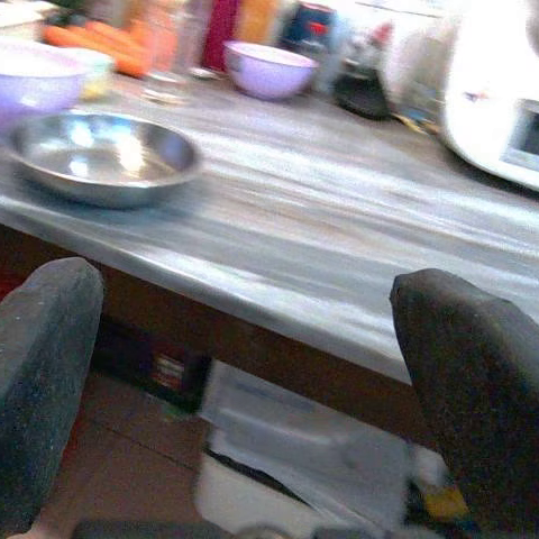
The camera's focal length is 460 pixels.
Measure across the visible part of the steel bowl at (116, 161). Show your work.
Real span ≈ 13.5 cm
Edge pixels: (8, 152), (199, 168)
Apparent span = sqrt((199 - 8)^2 + (168 - 152)^2) = 192 px
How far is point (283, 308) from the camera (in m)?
0.260
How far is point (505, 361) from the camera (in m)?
0.066
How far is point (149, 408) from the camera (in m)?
1.029
